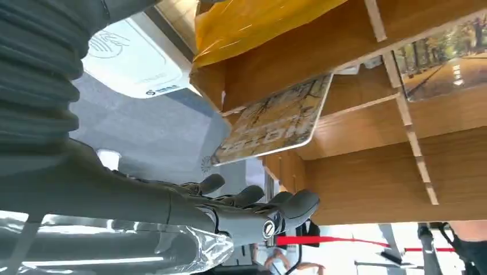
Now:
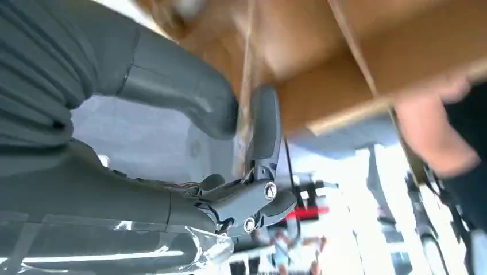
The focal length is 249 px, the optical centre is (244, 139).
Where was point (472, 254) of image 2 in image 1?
out of view
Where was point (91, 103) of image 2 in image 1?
[113, 103]
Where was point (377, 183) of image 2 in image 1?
hidden
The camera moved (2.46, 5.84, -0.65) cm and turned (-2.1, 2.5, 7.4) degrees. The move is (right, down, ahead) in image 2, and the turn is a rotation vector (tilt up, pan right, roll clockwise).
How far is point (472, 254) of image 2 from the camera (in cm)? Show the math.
In image 1: out of view, so can't triangulate
Depth ≈ 129.0 cm
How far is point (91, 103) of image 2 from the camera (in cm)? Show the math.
In image 1: (113, 103)
Lens distortion: small
Corrected for the turn = (113, 103) rotated by (2.1, -2.5, -7.4) degrees = (94, 111)
Disparity in y = 111 - 103 = 8 px, too small to triangulate
Depth ≈ 169.3 cm
